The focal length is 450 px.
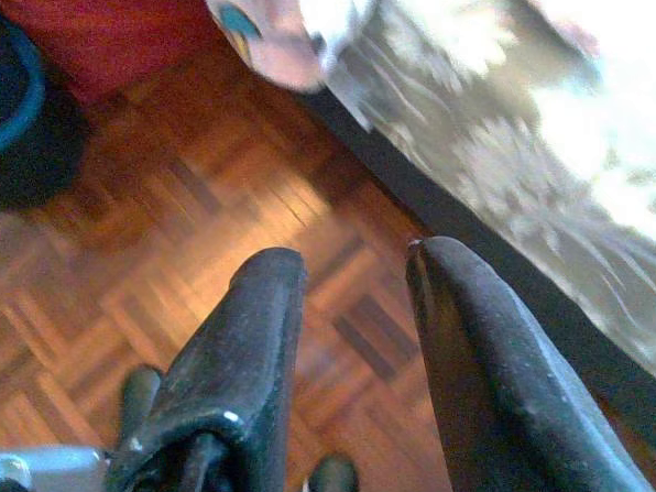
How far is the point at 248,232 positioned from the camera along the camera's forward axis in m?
0.733

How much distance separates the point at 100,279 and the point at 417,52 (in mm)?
609

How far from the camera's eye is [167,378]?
0.062m

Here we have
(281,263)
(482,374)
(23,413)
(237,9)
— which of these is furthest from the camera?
(23,413)

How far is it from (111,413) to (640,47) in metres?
0.784

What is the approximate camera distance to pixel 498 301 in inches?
2.73

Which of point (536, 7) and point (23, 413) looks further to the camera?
point (23, 413)

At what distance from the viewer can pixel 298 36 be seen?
411mm

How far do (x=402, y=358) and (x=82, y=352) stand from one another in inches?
19.80

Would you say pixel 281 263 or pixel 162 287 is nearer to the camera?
pixel 281 263

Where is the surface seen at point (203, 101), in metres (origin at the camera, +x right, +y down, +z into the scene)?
(-0.226, -0.260, 0.795)

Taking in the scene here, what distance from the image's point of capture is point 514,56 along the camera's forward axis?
0.333 metres

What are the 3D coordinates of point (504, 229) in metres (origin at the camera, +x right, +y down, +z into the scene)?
(0.198, -0.018, 0.492)

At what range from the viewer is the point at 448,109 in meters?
0.408

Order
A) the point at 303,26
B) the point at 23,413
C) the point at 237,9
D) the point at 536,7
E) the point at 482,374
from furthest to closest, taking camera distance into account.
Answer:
the point at 23,413
the point at 237,9
the point at 303,26
the point at 536,7
the point at 482,374

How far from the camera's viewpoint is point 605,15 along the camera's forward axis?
12.17 inches

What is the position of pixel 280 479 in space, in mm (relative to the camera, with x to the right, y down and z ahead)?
(-7, 34, 66)

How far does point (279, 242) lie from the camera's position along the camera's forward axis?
727 mm

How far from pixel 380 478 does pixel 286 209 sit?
0.437 metres

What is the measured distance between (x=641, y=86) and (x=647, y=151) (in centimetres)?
4.7

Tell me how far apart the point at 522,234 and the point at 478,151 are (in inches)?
4.56

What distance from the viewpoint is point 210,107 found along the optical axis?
0.791 m

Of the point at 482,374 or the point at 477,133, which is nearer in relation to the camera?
the point at 482,374
